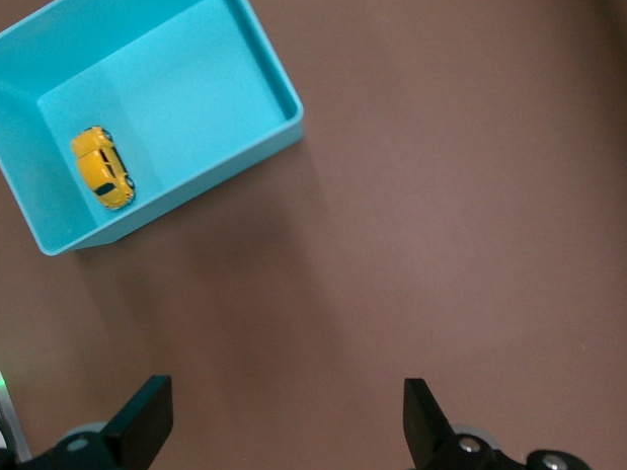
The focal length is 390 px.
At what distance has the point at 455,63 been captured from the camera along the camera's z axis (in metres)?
0.48

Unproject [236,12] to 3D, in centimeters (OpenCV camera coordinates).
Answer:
(-9.9, -28.4, 50.0)

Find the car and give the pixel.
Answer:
(102,182)

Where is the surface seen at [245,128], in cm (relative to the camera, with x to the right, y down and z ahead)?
(-8.7, -13.7, 50.2)

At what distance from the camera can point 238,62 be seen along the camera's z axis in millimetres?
503

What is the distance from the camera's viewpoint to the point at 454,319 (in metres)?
0.48

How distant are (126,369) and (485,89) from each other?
0.59m

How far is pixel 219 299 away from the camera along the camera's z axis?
20.11 inches

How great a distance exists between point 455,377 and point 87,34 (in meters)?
0.61

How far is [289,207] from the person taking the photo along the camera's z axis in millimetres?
501

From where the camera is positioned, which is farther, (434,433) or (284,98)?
(284,98)

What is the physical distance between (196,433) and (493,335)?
1.327 ft

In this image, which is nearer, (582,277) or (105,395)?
(582,277)

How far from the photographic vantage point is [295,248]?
50.1cm

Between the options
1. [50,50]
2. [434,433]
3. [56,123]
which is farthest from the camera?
[56,123]

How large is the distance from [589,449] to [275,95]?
58.3 centimetres

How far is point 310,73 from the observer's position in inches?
19.54

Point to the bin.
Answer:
(184, 194)

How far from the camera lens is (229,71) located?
50.4cm
